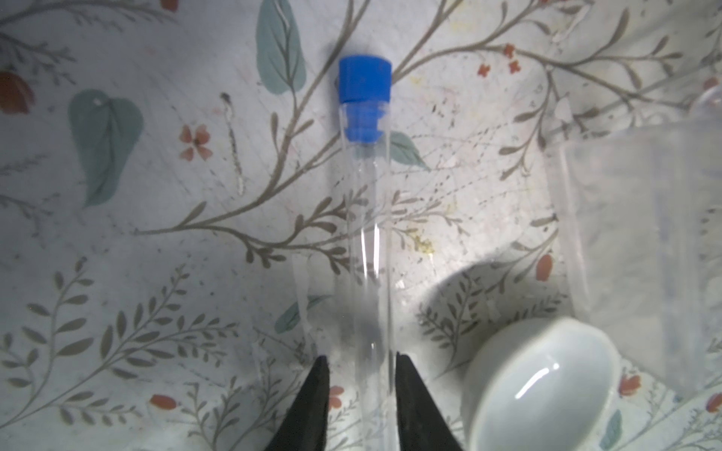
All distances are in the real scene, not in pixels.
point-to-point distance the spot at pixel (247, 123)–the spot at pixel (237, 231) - 1.3in
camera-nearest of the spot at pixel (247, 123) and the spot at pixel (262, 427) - The spot at pixel (247, 123)
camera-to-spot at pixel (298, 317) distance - 3.8in
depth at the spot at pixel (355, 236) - 3.6in
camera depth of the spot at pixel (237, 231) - 3.4in
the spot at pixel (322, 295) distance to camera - 3.7in
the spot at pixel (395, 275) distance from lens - 3.8in
